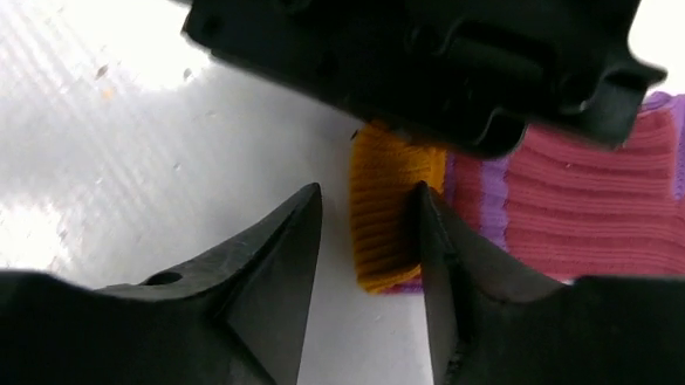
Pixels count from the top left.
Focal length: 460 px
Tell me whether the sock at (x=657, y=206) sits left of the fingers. No
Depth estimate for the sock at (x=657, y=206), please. 19.3 cm
